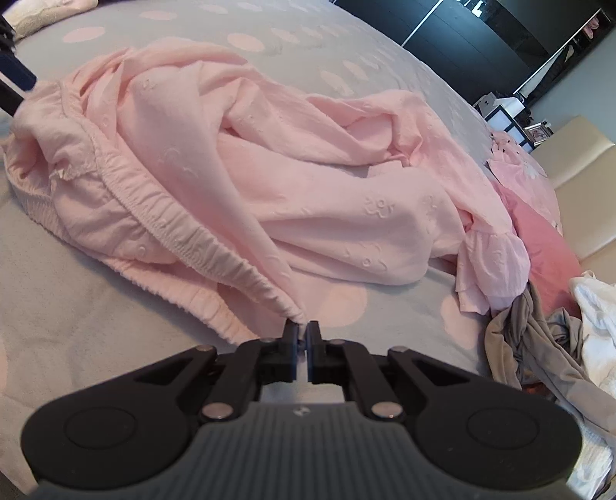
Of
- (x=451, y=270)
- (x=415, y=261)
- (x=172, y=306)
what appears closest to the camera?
(x=172, y=306)

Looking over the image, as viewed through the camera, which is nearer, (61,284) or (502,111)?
(61,284)

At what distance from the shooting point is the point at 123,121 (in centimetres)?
14.6

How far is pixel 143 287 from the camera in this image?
147mm

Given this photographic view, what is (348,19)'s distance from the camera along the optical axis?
925mm

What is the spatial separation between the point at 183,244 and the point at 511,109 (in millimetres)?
1822

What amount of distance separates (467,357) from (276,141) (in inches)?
12.15

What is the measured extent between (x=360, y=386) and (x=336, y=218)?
0.150m

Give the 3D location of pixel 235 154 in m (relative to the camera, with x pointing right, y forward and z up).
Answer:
(-0.052, 0.205, 0.079)

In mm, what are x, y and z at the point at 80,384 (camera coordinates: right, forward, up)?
(-133, 121, -75)

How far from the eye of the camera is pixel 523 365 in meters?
0.269

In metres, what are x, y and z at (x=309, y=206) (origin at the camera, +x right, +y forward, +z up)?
(0.004, 0.200, 0.036)

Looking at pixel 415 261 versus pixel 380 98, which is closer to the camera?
pixel 415 261

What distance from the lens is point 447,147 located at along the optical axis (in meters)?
0.322

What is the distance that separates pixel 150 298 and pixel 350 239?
0.486ft

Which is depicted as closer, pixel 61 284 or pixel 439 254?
pixel 61 284

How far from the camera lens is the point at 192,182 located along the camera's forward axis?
14.4 cm

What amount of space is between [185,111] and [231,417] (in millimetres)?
155

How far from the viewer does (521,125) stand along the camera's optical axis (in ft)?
3.933

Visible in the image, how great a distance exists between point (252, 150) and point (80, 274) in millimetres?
157

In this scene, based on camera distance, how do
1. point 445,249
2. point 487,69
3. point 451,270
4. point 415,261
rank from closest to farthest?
1. point 415,261
2. point 445,249
3. point 451,270
4. point 487,69

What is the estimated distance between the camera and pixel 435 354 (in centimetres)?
25.4

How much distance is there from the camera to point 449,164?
315 millimetres
